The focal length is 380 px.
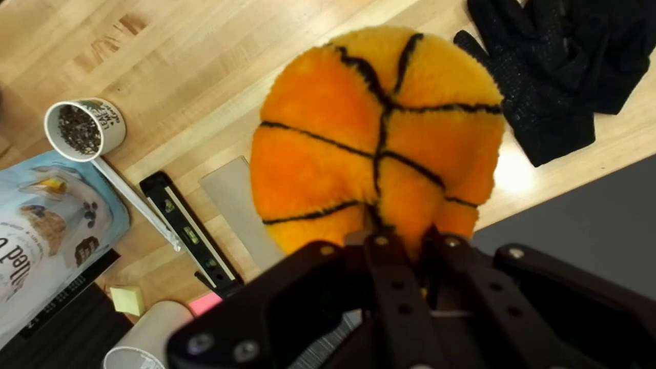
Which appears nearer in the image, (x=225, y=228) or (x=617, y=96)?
(x=617, y=96)

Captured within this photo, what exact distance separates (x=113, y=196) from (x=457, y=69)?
0.547 m

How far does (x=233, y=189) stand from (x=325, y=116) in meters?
0.423

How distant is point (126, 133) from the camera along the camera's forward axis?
1.754ft

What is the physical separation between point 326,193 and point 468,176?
0.055 metres

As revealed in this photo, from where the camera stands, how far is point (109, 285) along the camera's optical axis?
0.638 metres

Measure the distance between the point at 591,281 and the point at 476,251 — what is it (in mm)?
32

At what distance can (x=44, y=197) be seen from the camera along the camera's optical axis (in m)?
0.452

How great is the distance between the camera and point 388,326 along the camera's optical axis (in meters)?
0.079

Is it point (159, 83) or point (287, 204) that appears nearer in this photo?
point (287, 204)

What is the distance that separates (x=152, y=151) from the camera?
1.773 ft

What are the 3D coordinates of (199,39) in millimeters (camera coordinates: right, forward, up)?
(-163, 478, 185)

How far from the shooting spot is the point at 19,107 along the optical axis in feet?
1.765

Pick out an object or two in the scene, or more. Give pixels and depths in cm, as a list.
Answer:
- wooden table (174,57): 48.9 cm

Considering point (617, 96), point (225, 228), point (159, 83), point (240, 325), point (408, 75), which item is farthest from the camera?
point (225, 228)

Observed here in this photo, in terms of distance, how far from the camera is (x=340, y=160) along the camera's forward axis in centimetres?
14.4

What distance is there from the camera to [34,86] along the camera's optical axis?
52.5 centimetres

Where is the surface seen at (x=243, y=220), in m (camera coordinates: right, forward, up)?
(-0.126, 0.560, -0.054)
